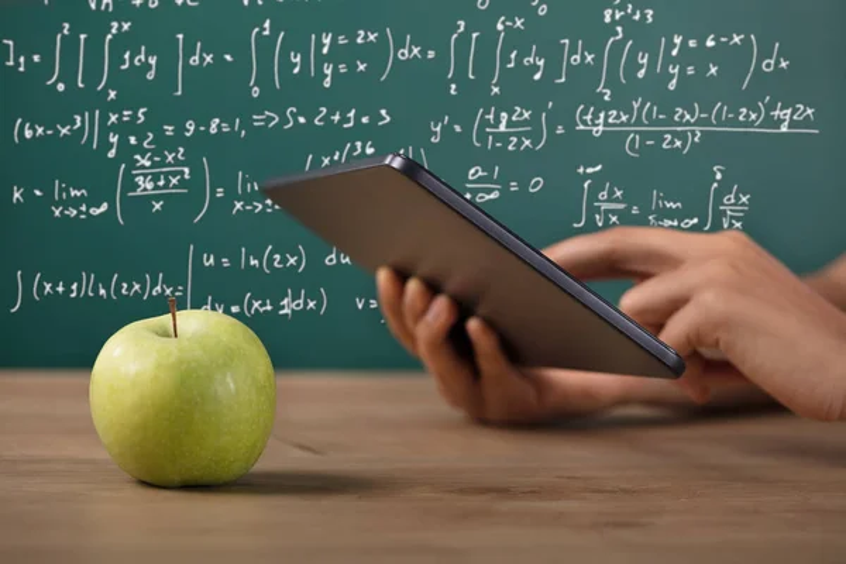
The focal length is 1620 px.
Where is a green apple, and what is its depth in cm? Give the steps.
Pixel: (184, 398)
Endpoints: (89, 396), (275, 401)
Apparent size = √((275 − 89)² + (401 − 396)²) = 186 px
Real size ≈ 8.2 cm
Depth = focal length × real size ÷ apparent size = 1620 × 8.2 ÷ 186 = 71.4 cm
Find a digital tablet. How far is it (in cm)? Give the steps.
Pixel: (468, 264)
Endpoints: (274, 179), (680, 374)
Apparent size = √((680 − 274)² + (374 − 179)²) = 450 px
Real size ≈ 21.9 cm
Depth = focal length × real size ÷ apparent size = 1620 × 21.9 ÷ 450 = 78.8 cm
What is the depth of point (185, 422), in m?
0.707
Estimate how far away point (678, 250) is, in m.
0.929
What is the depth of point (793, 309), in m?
0.861
